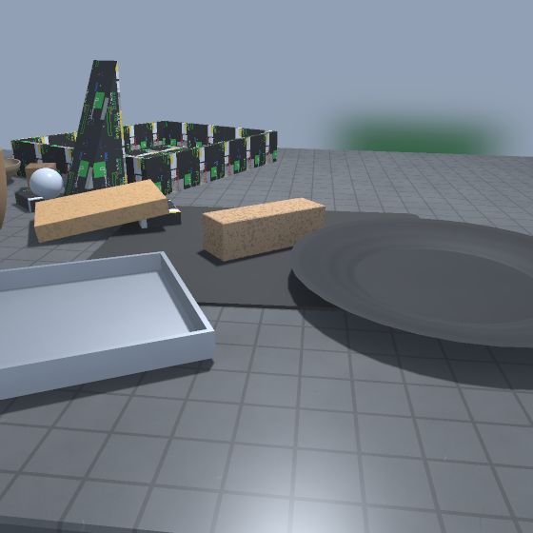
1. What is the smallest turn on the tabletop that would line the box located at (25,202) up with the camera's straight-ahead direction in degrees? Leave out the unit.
43
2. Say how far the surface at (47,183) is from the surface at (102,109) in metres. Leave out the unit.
0.117
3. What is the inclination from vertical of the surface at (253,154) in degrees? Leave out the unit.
0
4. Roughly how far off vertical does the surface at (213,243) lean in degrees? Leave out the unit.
0
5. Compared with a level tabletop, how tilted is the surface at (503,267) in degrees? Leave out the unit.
2
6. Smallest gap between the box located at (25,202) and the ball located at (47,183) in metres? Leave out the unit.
0.005
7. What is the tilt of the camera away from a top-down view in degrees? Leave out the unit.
68
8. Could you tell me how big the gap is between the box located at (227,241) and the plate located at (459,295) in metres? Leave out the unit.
0.011
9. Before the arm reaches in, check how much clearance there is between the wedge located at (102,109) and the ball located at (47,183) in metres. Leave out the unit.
0.015
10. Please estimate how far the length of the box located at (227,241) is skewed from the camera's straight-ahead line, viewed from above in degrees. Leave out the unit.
55
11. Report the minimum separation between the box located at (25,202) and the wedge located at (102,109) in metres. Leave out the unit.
0.026
